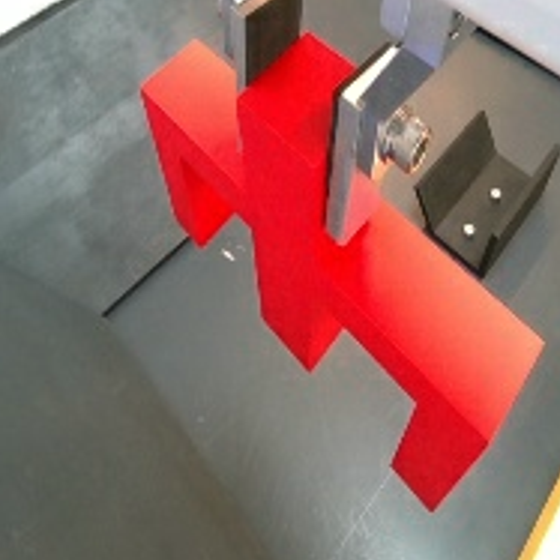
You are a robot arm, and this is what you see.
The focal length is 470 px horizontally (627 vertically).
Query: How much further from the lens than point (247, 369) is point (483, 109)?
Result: About 12.5 cm.
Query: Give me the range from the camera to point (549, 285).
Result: About 44.3 cm.
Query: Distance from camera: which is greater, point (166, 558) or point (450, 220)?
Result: Point (450, 220).
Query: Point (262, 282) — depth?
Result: About 20.6 cm.
